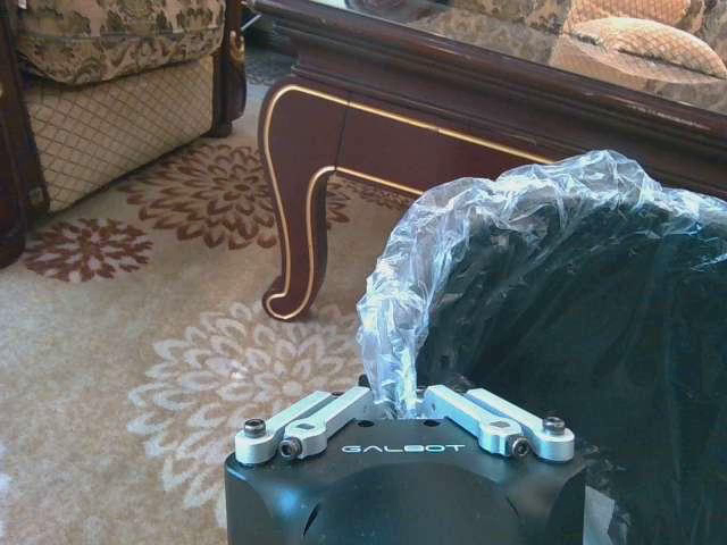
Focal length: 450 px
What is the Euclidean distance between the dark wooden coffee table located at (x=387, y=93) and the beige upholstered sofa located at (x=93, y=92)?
Around 25 inches.
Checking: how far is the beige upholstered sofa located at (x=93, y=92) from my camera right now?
Around 33 inches.
